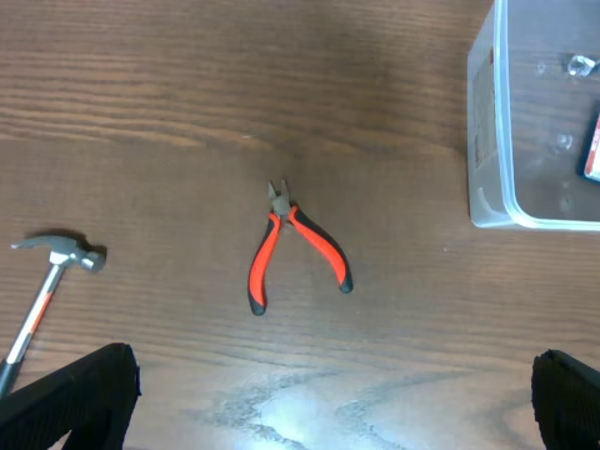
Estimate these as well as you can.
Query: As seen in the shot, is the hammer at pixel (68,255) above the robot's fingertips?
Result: yes
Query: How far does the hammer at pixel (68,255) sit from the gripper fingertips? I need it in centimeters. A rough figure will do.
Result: ~30 centimeters
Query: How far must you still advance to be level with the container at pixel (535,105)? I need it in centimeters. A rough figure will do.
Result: ~30 centimeters
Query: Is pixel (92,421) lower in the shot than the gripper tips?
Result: yes
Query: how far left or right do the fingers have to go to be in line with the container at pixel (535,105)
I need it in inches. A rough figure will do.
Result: 7 inches right
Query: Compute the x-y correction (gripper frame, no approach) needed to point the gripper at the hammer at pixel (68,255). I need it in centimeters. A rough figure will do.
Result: 21 centimeters left, 9 centimeters down
